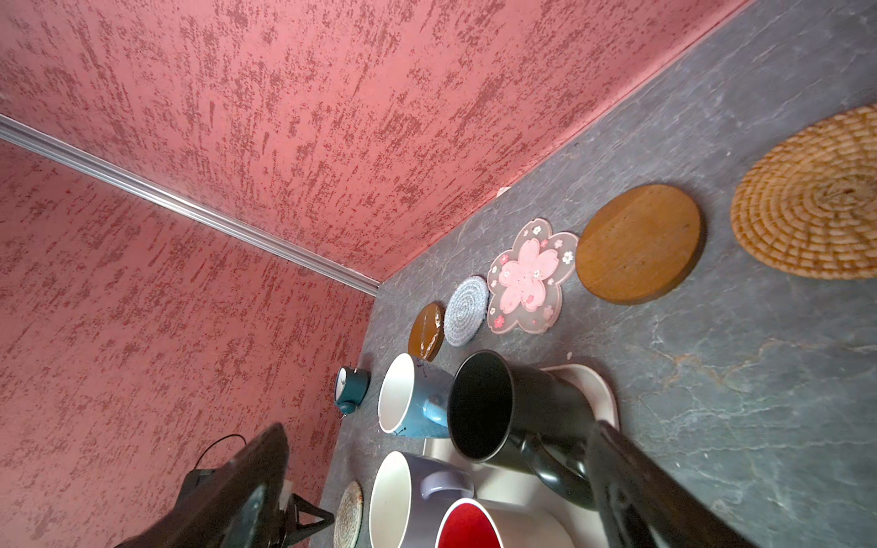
Input: If the image were mistakenly rotated 180 degrees, which side of centre would the round brown wooden coaster located at column 644, row 236 land on, left or right?
Output: left
Input: To move the wicker disc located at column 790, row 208 onto the spot of the black mug by the shortest path, which way does it go in the image, left or right?
Output: left
Input: Is the black mug inside a full-height crop that spans from the image's left edge to the gripper?
Output: no
